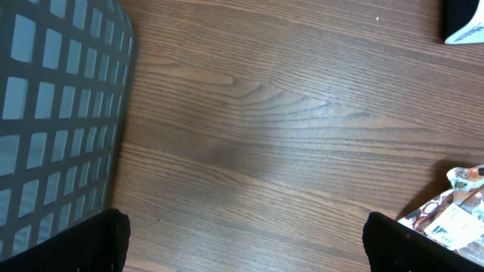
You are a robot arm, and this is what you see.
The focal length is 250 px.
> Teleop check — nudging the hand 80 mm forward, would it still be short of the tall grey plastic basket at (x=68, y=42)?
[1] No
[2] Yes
2
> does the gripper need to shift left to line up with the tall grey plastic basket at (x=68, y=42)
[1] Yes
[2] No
1
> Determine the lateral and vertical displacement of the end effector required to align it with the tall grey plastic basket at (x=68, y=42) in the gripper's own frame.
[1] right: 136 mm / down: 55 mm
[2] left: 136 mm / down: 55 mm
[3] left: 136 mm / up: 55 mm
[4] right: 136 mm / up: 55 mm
3
